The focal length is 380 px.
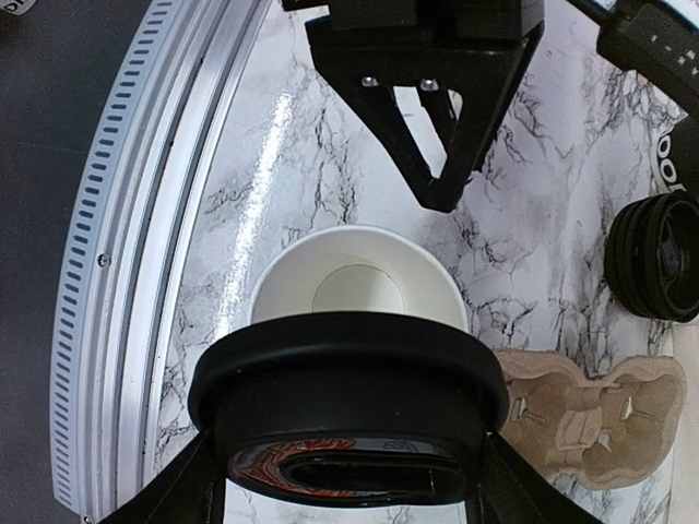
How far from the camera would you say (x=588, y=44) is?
24.7 cm

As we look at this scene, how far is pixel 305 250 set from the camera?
14.6 cm

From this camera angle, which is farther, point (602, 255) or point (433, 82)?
point (602, 255)

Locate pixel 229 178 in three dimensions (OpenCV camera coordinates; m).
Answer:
(-0.080, -0.058, 0.260)

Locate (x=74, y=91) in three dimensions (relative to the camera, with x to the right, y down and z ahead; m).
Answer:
(-0.256, -0.162, 0.274)

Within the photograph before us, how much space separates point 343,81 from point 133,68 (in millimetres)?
263

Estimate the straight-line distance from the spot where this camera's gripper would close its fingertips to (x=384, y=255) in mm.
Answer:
78

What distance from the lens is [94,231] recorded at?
0.879 ft

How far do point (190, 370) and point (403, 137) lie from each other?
22.3cm

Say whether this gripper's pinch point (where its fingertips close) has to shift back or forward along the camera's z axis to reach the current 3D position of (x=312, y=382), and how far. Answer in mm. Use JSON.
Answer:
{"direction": "back", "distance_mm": 23}

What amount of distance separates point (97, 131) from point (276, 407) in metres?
0.318

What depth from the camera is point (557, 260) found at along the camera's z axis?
0.803ft

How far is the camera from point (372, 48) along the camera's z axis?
0.102m

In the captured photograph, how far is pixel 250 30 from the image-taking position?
0.264 metres

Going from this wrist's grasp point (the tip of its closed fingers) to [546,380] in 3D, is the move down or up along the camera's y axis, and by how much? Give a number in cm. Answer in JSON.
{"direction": "down", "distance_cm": 3.0}

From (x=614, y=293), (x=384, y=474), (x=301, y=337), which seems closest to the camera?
(x=301, y=337)

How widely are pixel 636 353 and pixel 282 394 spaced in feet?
1.016

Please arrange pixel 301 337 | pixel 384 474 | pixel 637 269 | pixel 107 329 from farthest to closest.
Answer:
pixel 107 329 → pixel 637 269 → pixel 384 474 → pixel 301 337

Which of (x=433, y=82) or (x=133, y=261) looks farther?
(x=133, y=261)

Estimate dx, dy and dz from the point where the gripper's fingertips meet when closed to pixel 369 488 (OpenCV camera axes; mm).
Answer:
(8, 19, 7)

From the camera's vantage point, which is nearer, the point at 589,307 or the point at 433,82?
the point at 433,82

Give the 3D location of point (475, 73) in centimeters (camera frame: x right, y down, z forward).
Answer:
(3.8, -5.3, 9.3)

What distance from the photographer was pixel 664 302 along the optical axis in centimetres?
17.6

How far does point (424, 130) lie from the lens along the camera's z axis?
25.3cm

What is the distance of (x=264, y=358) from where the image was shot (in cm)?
7.2

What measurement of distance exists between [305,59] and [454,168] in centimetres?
18.9

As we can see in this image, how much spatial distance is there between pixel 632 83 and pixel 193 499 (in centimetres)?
40.7
